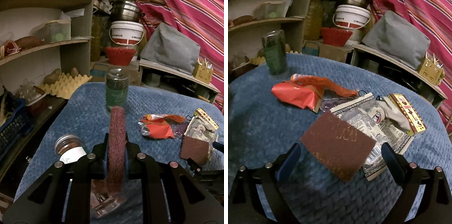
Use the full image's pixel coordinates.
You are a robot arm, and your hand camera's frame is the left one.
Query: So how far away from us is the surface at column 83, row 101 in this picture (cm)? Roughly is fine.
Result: 34
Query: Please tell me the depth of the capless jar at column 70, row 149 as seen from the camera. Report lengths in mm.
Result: 155
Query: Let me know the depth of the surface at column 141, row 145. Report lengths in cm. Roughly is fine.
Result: 23
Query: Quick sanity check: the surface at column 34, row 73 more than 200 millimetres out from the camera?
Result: yes
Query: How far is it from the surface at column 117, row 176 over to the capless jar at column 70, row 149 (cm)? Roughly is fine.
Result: 10
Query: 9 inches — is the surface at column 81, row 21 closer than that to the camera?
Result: no
